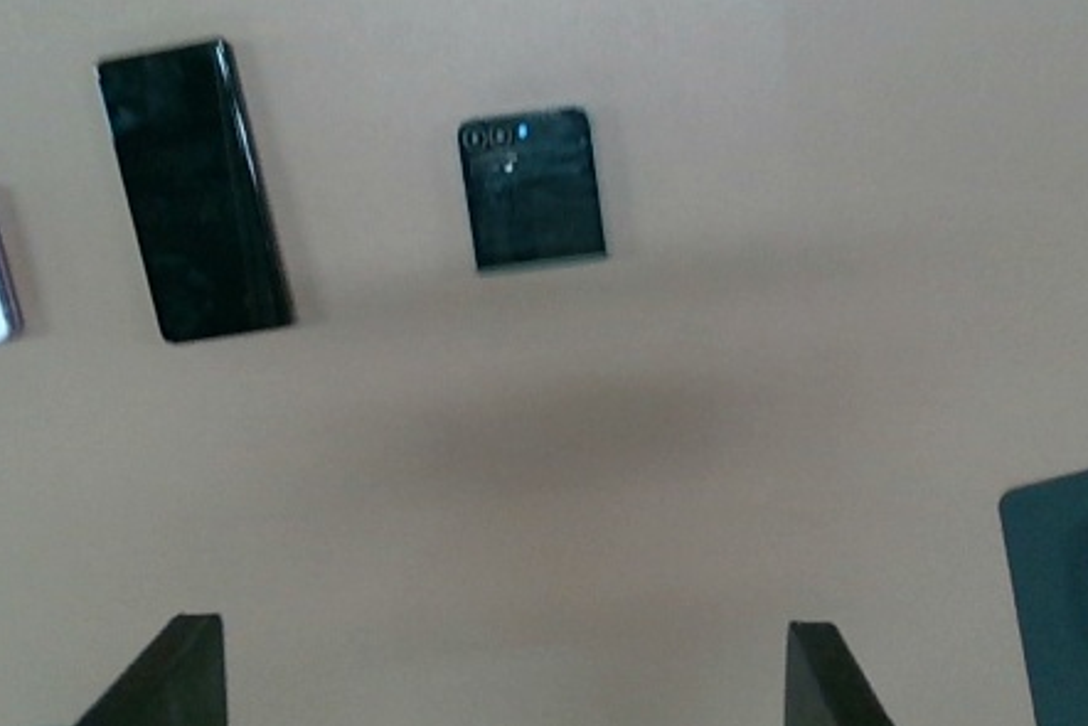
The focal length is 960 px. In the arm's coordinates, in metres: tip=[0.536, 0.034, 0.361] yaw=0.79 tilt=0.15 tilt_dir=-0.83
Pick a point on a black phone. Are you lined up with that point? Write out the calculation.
Black phone: pixel (530, 183)
Where the gripper would land: (554, 239)
Offset right in the picture ≈ -0.013 m
Offset up in the picture ≈ 0.030 m
Picture right, in the arm's axes = (cos(yaw), sin(yaw)) = (cos(0.79), sin(0.79)) = (0.704, 0.710)
Picture up, in the arm's axes = (-sin(yaw), cos(yaw)) = (-0.710, 0.704)
Move = offset right × picture right + offset up × picture up = -0.013 × (0.704, 0.710) + 0.030 × (-0.710, 0.704) = (-0.030, 0.012) m
New position = tip + move = (0.536, 0.034) + (-0.030, 0.012) = (0.506, 0.046) m
Length of the move = √((-0.030)² + 0.012²) = 0.032 m
Lined up (within 0.02 m)? 0.032 ≥ 0.02, so no
